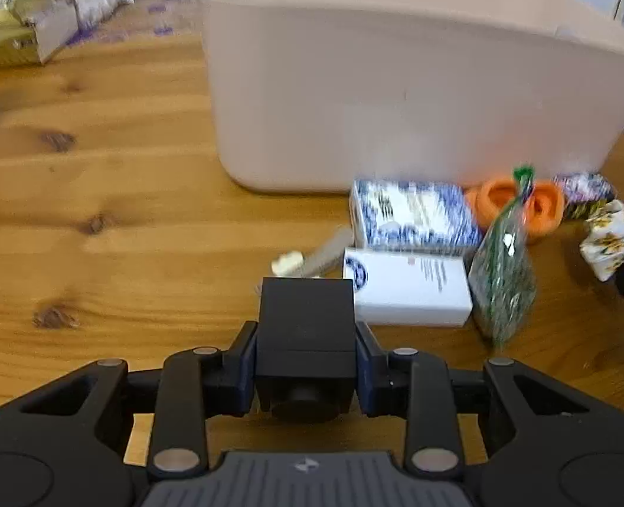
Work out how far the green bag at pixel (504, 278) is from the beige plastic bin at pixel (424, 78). 3.9 inches
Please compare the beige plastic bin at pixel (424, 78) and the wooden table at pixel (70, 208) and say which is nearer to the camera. The beige plastic bin
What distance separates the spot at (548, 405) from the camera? 3.2 inches
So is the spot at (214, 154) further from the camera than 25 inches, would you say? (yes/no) No
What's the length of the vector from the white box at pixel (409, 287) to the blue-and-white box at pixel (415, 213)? 1.7 inches
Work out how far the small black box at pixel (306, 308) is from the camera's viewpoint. 5.8 inches
